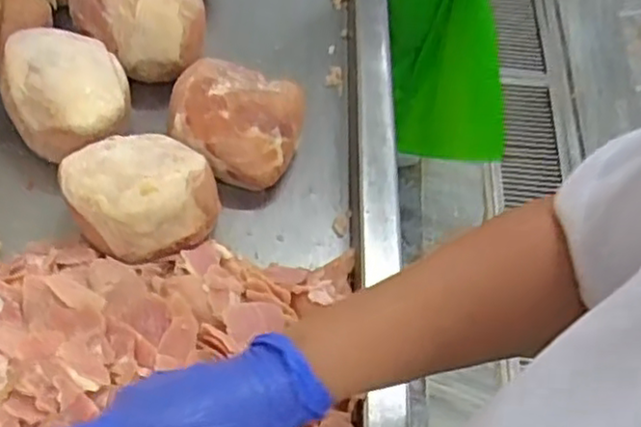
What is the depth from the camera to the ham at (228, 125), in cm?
70.8
